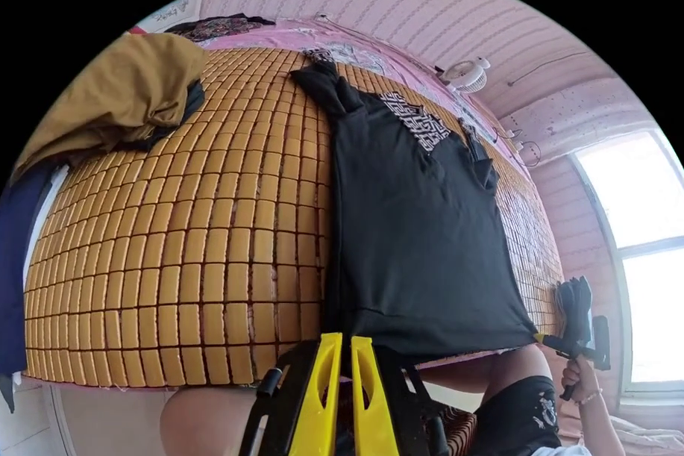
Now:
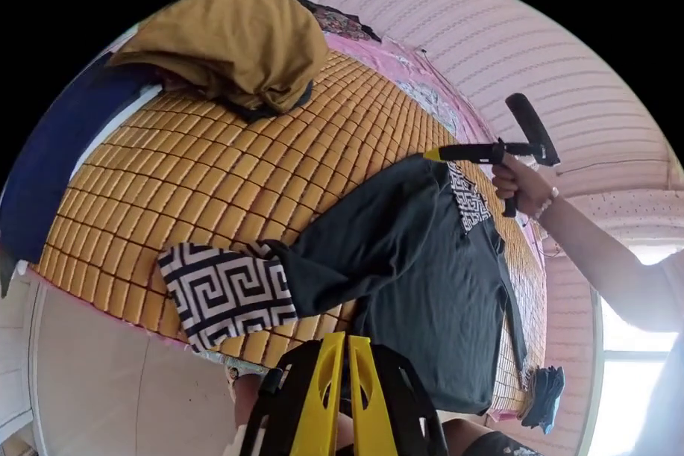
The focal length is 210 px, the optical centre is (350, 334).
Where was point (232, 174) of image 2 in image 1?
[144, 205]
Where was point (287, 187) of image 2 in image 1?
[200, 189]
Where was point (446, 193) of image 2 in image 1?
[391, 122]
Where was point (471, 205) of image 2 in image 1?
[425, 127]
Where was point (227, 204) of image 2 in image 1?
[148, 234]
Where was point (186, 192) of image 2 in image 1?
[110, 243]
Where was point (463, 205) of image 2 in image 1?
[416, 129]
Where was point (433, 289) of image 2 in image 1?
[410, 229]
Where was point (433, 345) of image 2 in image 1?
[432, 292]
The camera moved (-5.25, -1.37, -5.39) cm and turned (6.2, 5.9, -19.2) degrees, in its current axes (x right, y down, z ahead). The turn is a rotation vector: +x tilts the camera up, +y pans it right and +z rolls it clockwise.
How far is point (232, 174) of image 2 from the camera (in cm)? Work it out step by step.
Same point in image 1: (144, 205)
Lens distortion: too large to triangulate
Depth ≈ 20.5 cm
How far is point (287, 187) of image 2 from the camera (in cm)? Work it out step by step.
Same point in image 1: (200, 189)
Lens distortion: too large to triangulate
Depth ≈ 24.4 cm
